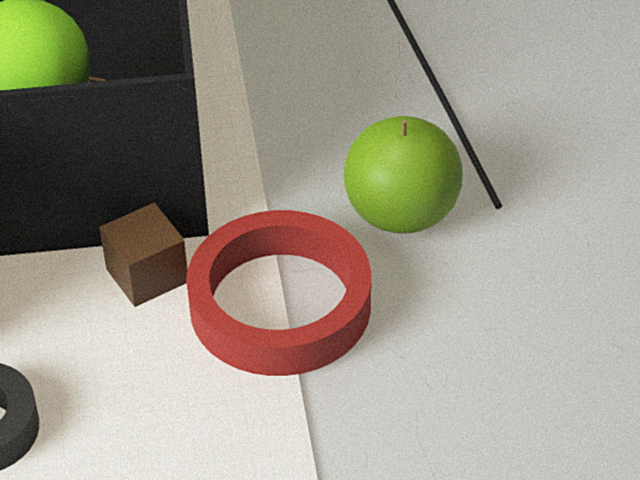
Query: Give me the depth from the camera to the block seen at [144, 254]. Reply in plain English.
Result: About 95.0 cm from the camera.
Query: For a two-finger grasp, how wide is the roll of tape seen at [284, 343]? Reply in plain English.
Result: About 9.8 cm, judging by the image.
